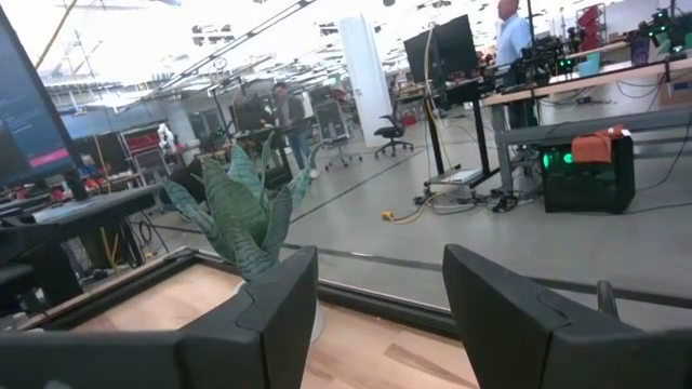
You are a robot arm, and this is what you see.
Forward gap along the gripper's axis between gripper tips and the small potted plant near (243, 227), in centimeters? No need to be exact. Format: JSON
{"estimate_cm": 24}
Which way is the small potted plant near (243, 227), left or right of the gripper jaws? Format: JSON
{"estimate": "left"}
